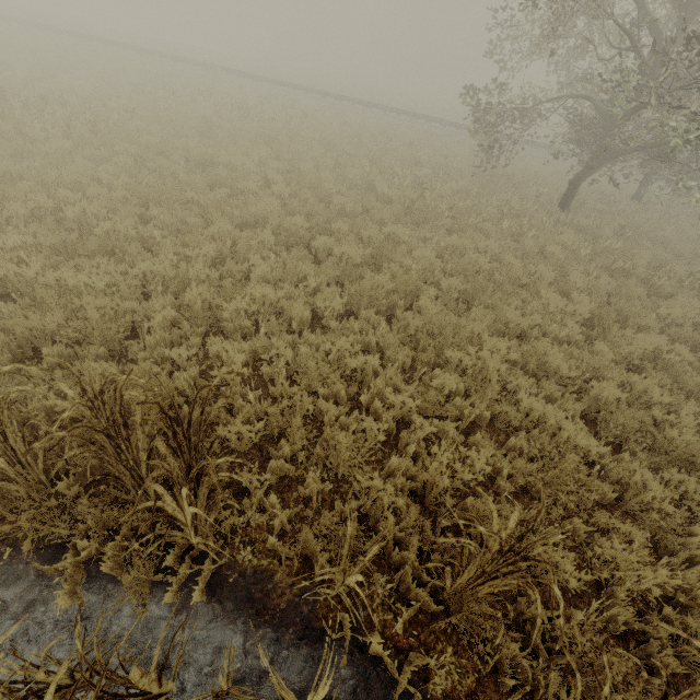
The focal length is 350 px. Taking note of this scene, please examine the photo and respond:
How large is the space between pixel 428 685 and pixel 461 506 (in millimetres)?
1638

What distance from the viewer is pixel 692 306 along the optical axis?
822 centimetres

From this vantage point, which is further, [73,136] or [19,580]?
[73,136]

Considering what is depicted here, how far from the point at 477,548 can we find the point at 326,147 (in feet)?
51.5

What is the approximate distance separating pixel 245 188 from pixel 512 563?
10.2 meters

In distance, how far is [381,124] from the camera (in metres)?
20.8

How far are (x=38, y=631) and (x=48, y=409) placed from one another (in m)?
2.14

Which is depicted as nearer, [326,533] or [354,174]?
[326,533]

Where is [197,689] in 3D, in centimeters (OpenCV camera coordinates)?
(-120, 268, 276)

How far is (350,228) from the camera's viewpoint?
9.17 meters

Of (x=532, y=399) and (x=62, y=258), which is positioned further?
(x=62, y=258)

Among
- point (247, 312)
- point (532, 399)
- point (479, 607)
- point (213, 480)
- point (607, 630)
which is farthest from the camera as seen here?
point (247, 312)

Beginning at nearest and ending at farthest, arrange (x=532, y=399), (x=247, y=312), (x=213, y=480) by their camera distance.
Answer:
1. (x=213, y=480)
2. (x=532, y=399)
3. (x=247, y=312)

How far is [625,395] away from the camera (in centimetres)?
545

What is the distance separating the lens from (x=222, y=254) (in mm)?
7168

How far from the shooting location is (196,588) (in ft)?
9.96

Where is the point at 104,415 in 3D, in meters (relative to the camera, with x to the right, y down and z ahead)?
(-2.28, 0.61, 3.26)

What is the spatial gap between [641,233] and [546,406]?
12.8m

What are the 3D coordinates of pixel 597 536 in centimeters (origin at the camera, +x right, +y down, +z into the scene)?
(293, 221, 414)

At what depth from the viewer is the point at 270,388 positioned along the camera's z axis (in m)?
4.88

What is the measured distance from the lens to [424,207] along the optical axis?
10703 millimetres
